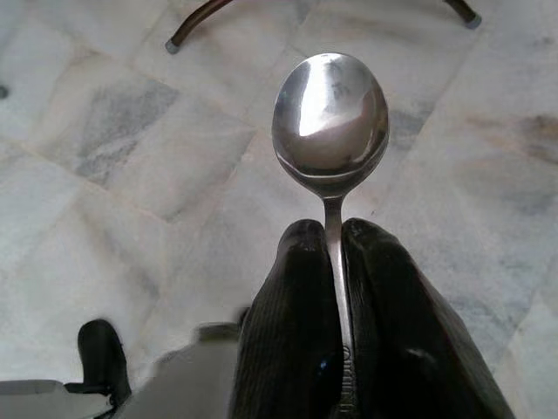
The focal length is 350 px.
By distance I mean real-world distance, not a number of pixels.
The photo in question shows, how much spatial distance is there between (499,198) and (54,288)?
34.29 inches

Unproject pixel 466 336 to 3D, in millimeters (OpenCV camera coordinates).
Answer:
(33, 24, 62)

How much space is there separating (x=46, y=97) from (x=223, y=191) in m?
0.452

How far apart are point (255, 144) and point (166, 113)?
7.82 inches

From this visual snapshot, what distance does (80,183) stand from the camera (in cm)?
70.5

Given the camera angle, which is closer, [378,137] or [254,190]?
[378,137]

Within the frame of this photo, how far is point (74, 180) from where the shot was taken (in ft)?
2.319

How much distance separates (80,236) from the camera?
0.683m

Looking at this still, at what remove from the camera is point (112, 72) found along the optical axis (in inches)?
29.98

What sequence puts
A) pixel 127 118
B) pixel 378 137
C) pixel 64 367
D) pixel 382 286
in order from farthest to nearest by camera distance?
1. pixel 127 118
2. pixel 64 367
3. pixel 378 137
4. pixel 382 286

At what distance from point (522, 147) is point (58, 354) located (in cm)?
97.3

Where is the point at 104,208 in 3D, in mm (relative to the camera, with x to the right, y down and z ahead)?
(-346, 11, 692)

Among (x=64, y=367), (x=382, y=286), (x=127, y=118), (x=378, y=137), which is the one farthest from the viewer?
(x=127, y=118)

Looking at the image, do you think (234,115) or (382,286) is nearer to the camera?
(382,286)

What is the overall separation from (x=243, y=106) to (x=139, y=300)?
0.431 meters

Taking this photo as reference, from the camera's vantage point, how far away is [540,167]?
68.7 cm

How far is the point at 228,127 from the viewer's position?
0.717m

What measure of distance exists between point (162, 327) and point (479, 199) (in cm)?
64.5

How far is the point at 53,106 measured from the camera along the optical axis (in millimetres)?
750

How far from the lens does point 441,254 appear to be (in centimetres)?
65.6

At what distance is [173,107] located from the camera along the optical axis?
2.399 feet

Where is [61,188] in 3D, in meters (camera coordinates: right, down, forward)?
(-0.440, -0.029, 0.705)

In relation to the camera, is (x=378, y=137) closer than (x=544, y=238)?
Yes
